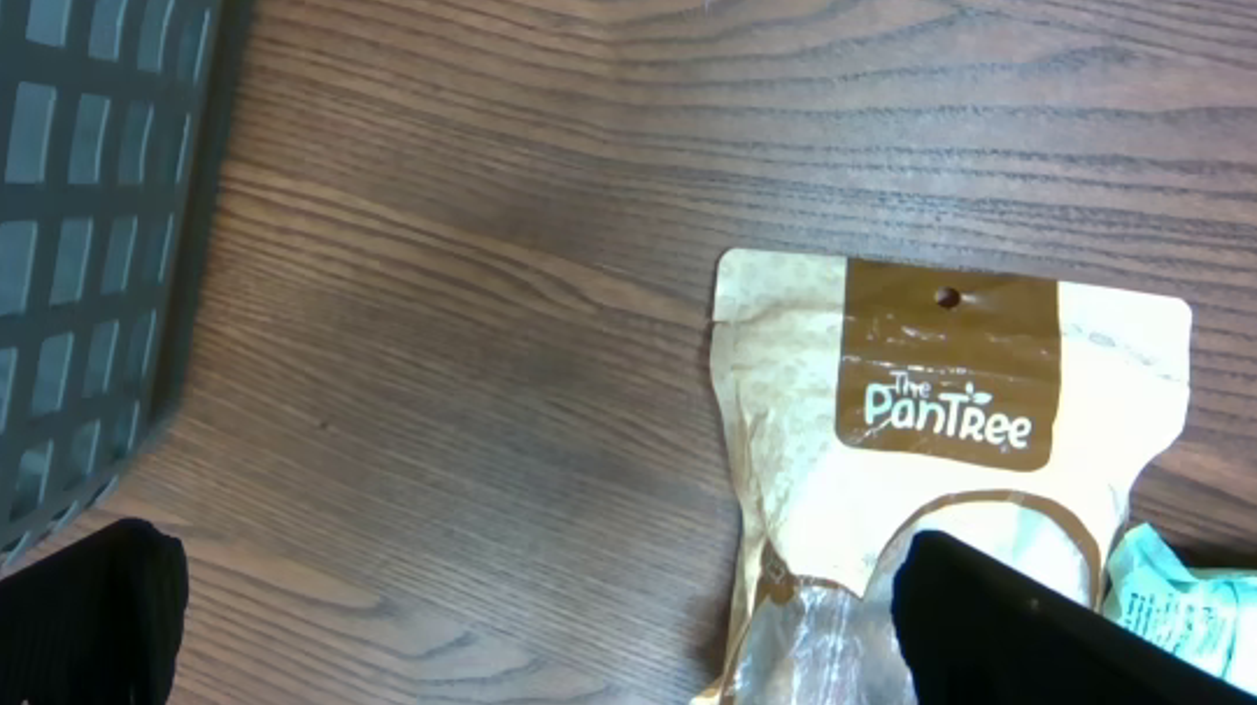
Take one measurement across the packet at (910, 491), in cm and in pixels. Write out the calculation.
Real size ~ 13.2 cm
Opposite edges: (733, 481), (1128, 504)
Size in pixels = sqrt((1128 - 733)**2 + (504 - 481)**2) = 396 px
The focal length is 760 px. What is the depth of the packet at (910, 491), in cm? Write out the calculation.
Distance = focal length * real size / size in pixels = 760 * 13.2 / 396 = 25.3 cm
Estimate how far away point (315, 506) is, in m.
0.326
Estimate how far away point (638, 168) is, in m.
0.283
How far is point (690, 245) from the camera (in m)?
0.282
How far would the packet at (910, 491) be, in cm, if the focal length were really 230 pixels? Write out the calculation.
Distance = focal length * real size / size in pixels = 230 * 13.2 / 396 = 7.7 cm
